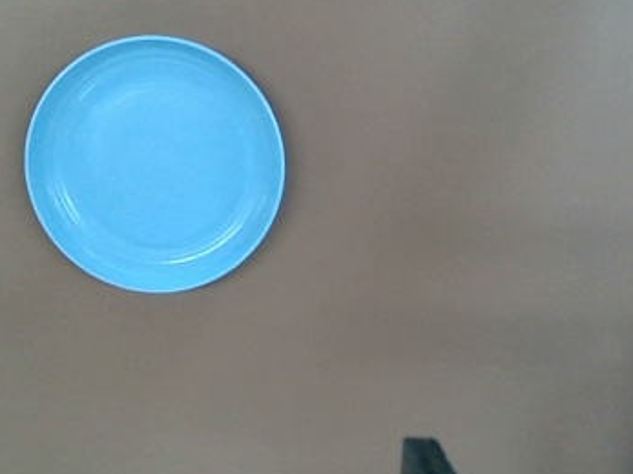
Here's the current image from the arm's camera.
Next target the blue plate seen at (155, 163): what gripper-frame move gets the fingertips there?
left: 5.8 cm, then up: 4.1 cm, then forward: 40.4 cm
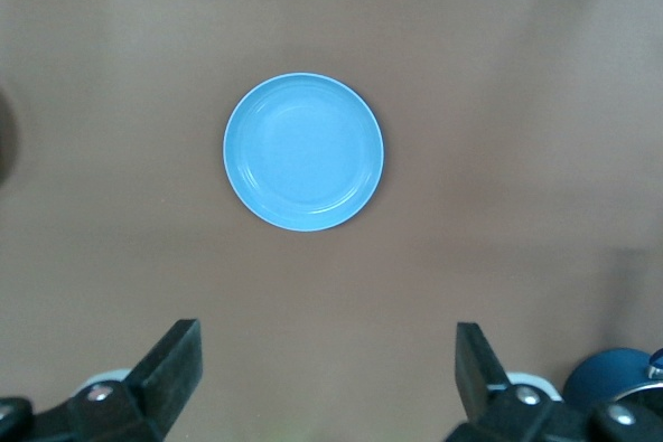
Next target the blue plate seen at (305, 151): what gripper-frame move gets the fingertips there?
left: 5.7 cm, then up: 4.4 cm, then forward: 40.1 cm
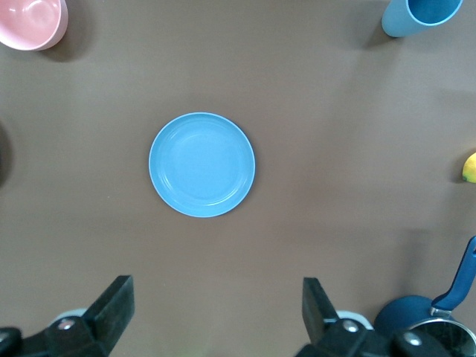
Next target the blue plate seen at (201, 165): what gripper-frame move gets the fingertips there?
left: 6.0 cm, then up: 4.1 cm, then forward: 40.2 cm
